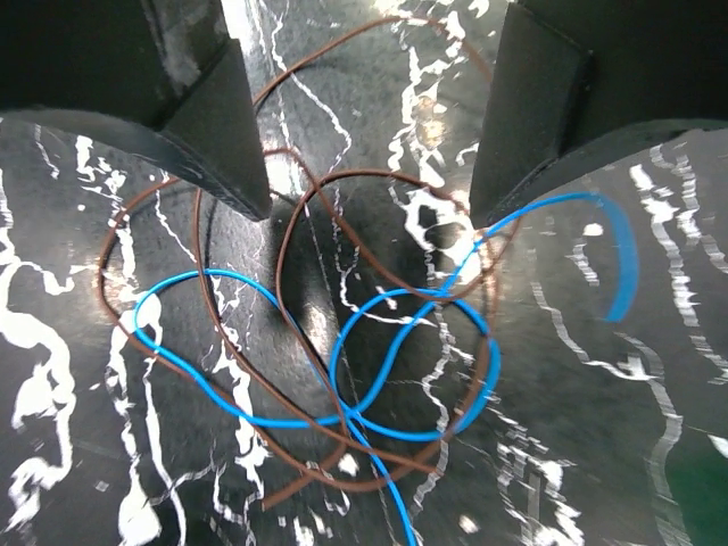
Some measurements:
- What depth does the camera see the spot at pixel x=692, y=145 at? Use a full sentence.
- The z-distance from the camera to the spot at pixel x=692, y=145 is 7.5 inches.
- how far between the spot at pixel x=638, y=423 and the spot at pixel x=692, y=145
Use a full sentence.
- Going straight from the spot at pixel x=638, y=423 to the spot at pixel x=692, y=145 covers 4.8 inches.
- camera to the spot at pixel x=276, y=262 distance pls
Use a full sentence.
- The range from the camera to the spot at pixel x=276, y=262 is 7.1 inches.
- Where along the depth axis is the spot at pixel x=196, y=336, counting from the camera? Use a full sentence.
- The depth of the spot at pixel x=196, y=336 is 6.9 inches.
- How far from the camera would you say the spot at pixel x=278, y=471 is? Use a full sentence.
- The estimated depth of the spot at pixel x=278, y=471 from the camera is 6.5 inches.
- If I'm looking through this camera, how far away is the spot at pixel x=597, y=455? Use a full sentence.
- The spot at pixel x=597, y=455 has a depth from the camera of 6.5 inches.
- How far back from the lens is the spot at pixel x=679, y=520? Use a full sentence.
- The spot at pixel x=679, y=520 is at a depth of 6.4 inches.
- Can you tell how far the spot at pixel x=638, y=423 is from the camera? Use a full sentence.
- From where the picture was taken, the spot at pixel x=638, y=423 is about 6.6 inches away.
